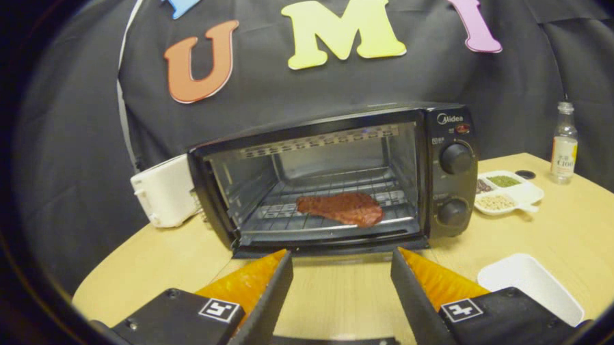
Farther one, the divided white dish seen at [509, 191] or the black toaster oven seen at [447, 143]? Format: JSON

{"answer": "divided white dish"}

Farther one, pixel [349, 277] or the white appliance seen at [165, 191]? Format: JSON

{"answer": "white appliance seen at [165, 191]"}

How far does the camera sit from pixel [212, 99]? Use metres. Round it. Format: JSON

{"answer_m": 0.63}

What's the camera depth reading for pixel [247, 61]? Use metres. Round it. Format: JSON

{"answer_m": 0.58}

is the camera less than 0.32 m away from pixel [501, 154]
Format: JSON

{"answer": false}

